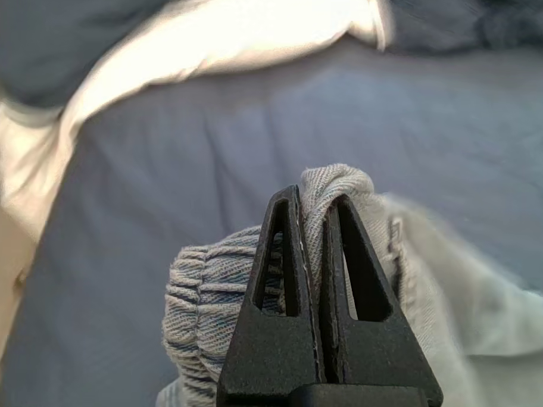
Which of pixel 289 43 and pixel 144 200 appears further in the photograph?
pixel 289 43

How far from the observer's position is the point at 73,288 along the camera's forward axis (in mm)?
365

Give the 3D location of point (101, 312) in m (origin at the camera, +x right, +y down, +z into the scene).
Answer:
(-0.153, 0.098, 0.348)

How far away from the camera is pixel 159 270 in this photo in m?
0.379

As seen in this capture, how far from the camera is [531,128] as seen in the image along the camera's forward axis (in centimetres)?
64.2

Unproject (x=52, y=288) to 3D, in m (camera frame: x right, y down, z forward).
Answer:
(-0.211, 0.083, 0.372)

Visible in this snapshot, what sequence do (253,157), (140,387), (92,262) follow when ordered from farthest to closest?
(253,157) > (92,262) > (140,387)

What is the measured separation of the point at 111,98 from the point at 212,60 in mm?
159

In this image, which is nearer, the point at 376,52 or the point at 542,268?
the point at 542,268

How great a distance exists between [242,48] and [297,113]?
13.6 cm

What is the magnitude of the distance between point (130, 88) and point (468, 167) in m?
0.498

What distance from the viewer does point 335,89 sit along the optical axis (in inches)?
24.86

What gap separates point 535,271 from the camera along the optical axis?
448 millimetres

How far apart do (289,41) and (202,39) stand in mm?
144

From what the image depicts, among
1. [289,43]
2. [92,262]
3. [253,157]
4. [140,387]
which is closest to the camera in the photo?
[140,387]

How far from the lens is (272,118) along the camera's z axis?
0.556 metres

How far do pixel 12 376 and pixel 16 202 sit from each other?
42.3 centimetres

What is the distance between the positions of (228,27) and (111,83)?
0.630 ft

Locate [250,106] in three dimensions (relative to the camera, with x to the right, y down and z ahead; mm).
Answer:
(-30, -139, 564)

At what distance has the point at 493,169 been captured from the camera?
0.559 m

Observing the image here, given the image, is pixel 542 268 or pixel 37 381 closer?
pixel 37 381

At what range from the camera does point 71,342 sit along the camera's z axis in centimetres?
33.0

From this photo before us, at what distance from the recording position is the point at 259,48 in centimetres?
61.1
